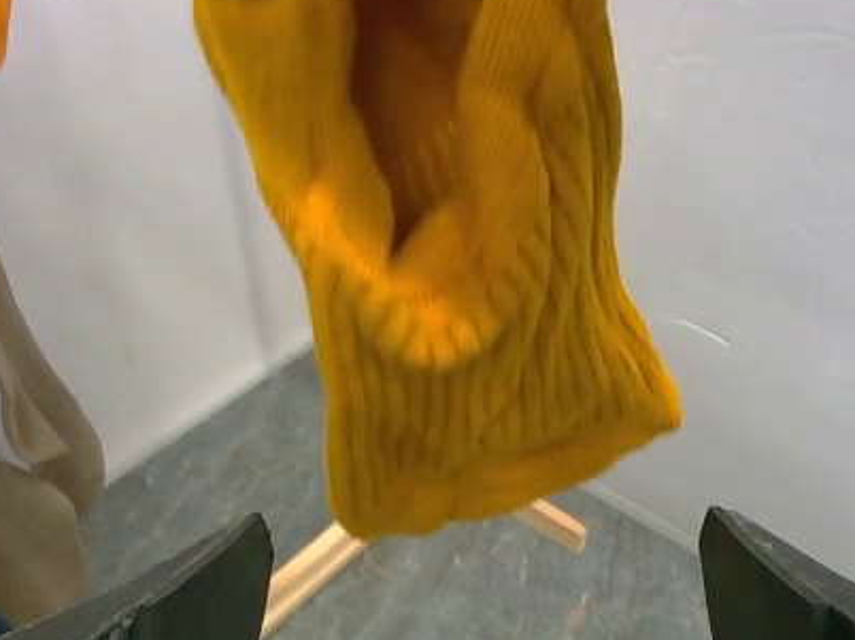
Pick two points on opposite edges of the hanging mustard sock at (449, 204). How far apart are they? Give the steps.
Actual span: about 4.7 cm
Opposite edges: (280, 229), (617, 180)
Apparent span = sqrt((617 - 280)^2 + (229 - 180)^2) = 341 px
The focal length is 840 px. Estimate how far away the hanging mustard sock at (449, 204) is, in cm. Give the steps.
Distance = focal length * actual span / apparent span = 840 * 4.7 / 341 = 11.6 cm
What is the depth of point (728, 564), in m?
0.133
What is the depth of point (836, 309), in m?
0.527
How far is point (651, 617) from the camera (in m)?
0.621
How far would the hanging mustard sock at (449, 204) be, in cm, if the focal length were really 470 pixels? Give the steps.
Distance = focal length * actual span / apparent span = 470 * 4.7 / 341 = 6.5 cm
